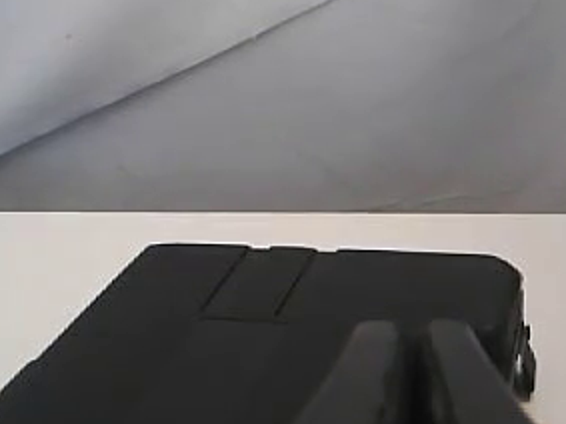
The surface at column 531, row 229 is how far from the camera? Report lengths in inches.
26.8
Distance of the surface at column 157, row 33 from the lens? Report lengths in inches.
39.2
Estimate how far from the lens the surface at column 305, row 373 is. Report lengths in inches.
17.5
